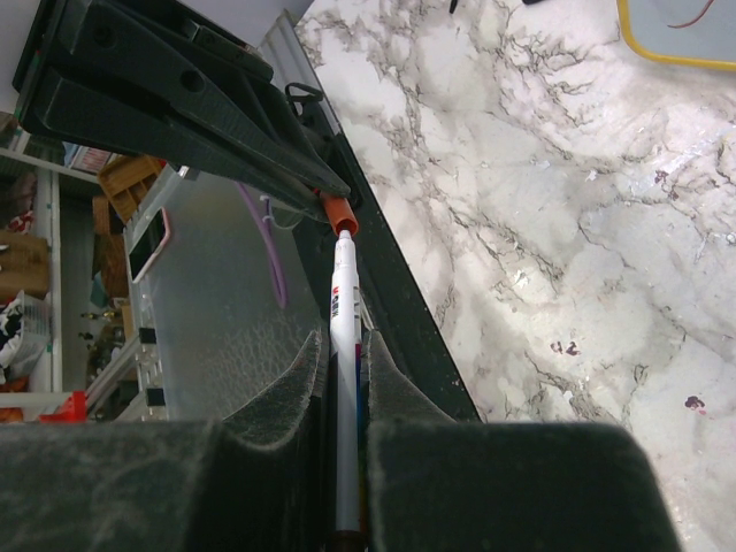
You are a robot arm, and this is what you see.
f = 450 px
Is the surface at (638,411) or is the surface at (413,391) the farther one from the camera? Tell me briefly. The surface at (638,411) lies farther out.
Can you tell me which is farther away, the surface at (41,188) or the surface at (423,178)? Tell me briefly. Looks like the surface at (41,188).
Of the surface at (297,274) and the surface at (161,73), which sits deeper in the scene? Tell me briefly. My answer is the surface at (297,274).
How far is the surface at (482,400) from where the picture was taken? Tell me briefly. Looks like 370 mm.
How far is the surface at (423,178) located from the surface at (297,274)? Tell me briefly. Close to 201 mm.
